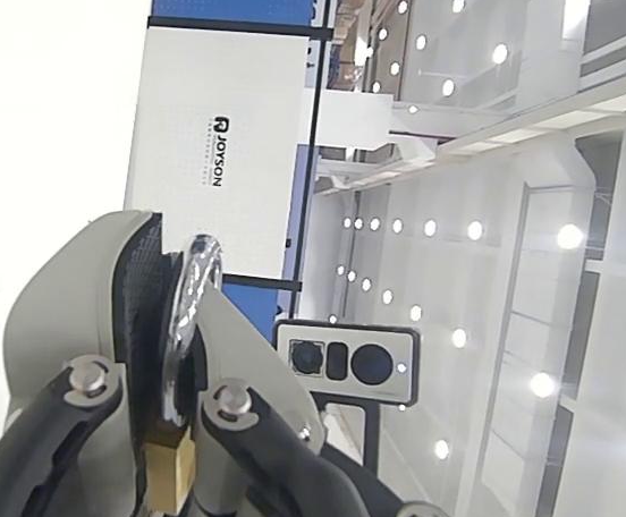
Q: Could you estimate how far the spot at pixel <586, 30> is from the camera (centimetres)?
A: 671.7 cm
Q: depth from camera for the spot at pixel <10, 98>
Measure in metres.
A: 0.305 m
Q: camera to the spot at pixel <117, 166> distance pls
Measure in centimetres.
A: 62.0 cm
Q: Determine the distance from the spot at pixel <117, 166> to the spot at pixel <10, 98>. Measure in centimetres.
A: 31.8 cm
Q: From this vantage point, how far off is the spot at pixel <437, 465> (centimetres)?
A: 826.0 cm
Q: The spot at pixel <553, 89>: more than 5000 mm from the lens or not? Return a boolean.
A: True
